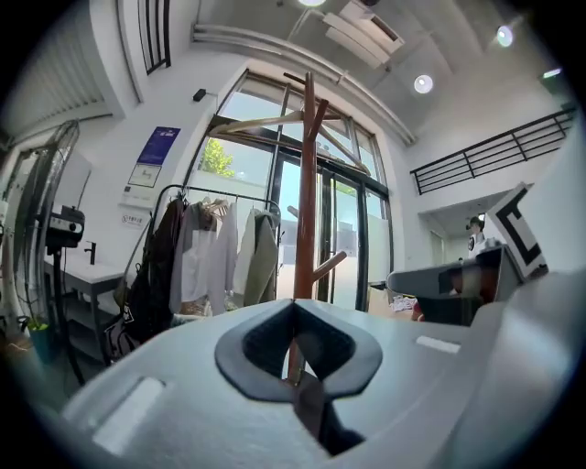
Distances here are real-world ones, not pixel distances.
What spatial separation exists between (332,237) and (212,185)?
160.9cm

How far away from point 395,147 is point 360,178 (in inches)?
86.17

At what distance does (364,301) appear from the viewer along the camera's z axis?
1898 mm

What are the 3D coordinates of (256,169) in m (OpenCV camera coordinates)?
(-0.434, -0.789, 1.579)

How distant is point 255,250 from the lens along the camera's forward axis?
85.0 centimetres

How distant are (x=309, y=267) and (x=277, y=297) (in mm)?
1404

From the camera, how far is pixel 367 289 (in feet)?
6.407

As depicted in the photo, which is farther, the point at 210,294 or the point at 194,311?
the point at 194,311

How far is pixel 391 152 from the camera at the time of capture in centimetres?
268.3

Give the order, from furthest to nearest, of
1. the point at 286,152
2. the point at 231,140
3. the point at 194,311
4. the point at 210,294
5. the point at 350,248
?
the point at 350,248, the point at 286,152, the point at 231,140, the point at 194,311, the point at 210,294

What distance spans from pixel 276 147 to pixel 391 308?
258.7cm

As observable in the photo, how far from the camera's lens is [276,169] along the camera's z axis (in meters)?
1.631

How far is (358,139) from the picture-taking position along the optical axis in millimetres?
2749

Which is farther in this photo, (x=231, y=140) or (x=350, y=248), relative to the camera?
(x=350, y=248)

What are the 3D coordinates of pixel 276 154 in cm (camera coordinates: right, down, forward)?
(-20.5, -100.4, 161.1)

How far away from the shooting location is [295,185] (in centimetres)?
174.7

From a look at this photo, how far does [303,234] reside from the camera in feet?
0.750

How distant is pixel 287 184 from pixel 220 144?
984 millimetres

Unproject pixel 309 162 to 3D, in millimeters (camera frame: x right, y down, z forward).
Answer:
(35, -139, 253)

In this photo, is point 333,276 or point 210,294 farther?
point 333,276

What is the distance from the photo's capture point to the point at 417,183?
2.922 meters

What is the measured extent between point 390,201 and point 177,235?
350.9cm

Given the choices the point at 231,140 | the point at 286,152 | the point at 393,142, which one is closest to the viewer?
the point at 231,140
